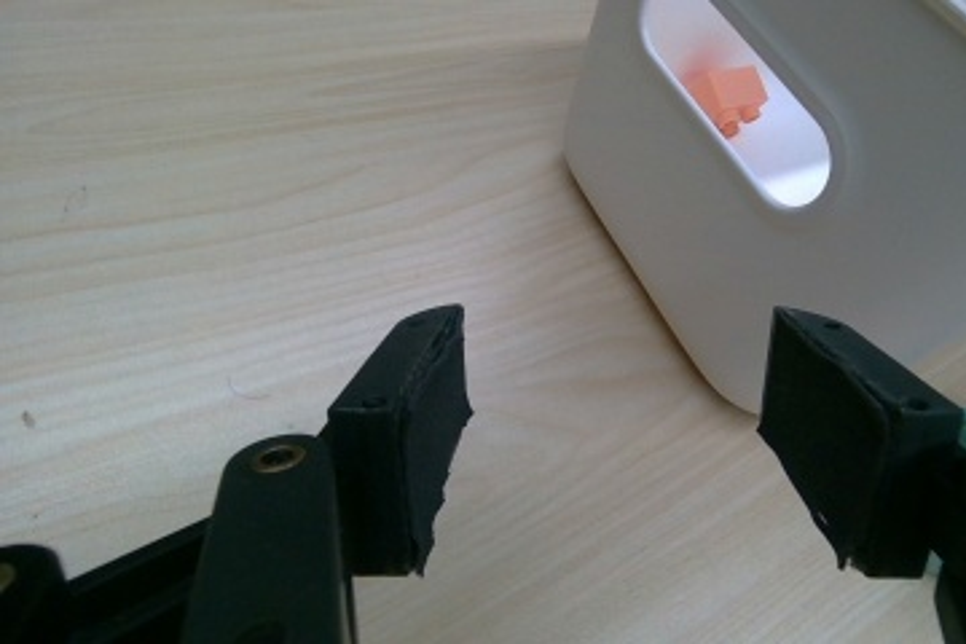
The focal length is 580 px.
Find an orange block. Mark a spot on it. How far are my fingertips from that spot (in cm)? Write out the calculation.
Where the fingertips would meet: pixel (621, 355), depth ≈ 11.2 cm
Orange block: pixel (728, 89), depth ≈ 28.2 cm
Ahead = object depth − fingertip depth = 28.2 − 11.2 = 17.0 cm
Right of the fingertips ≈ 6.9 cm
Down from the fingertips ≈ -11.9 cm
Straight-line distance = √(ahead² + right² + down²) = √(17.0² + 6.9² + (-11.9)²) = 21.9 cm
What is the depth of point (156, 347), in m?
0.184
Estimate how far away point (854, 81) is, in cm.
13.0
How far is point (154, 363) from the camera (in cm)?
18.1
